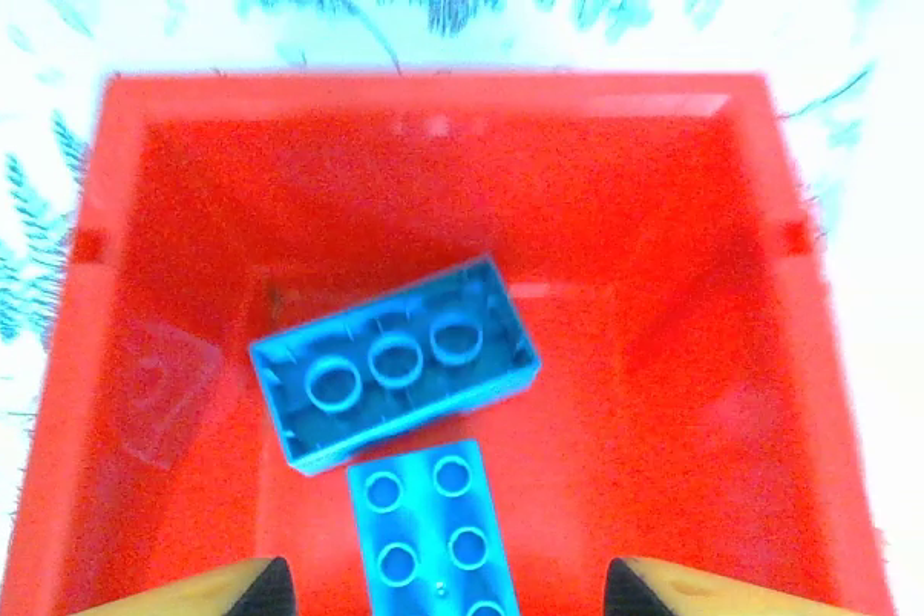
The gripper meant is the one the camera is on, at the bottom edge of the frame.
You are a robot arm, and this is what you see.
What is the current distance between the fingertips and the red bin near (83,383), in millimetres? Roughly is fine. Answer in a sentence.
I estimate 70 mm.
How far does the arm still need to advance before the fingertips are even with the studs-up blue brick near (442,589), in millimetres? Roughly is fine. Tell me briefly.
About 24 mm along the axis.
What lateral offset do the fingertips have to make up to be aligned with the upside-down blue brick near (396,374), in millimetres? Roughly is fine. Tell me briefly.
Best guess: 12 mm left.
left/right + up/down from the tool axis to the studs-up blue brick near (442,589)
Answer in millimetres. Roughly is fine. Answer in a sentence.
Correction is 1 mm left and 25 mm down.
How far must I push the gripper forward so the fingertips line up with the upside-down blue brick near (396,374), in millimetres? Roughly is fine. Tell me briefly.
Roughly 56 mm.
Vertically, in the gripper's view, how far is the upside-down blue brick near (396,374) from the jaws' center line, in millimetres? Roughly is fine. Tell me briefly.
Approximately 10 mm up.
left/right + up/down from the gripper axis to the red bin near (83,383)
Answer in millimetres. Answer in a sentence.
You'd move 63 mm left and 25 mm up.
